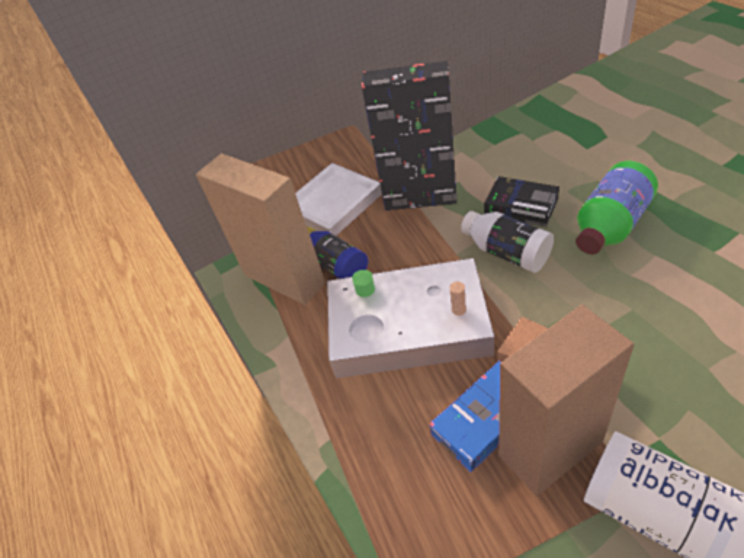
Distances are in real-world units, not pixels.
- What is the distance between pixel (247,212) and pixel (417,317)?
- 219 millimeters.
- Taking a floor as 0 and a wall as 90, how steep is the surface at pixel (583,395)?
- 90 degrees.
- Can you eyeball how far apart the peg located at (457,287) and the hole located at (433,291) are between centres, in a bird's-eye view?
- 39 millimeters.
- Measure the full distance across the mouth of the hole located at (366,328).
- 39 millimeters.
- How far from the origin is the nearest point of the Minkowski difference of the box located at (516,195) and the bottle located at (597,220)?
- 36 millimeters.
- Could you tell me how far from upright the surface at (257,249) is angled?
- 0 degrees.
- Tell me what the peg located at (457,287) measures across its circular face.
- 16 millimeters.
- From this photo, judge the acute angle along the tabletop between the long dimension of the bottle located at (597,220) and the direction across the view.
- 52 degrees.
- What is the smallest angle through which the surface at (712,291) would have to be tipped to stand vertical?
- 90 degrees.
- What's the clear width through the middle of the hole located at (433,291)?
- 17 millimeters.
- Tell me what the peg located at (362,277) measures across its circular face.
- 24 millimeters.
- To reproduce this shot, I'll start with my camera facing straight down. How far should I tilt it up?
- 42 degrees.
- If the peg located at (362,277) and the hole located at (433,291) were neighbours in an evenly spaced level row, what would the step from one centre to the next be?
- 80 millimeters.
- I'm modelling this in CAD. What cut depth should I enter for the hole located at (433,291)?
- 5 millimeters.
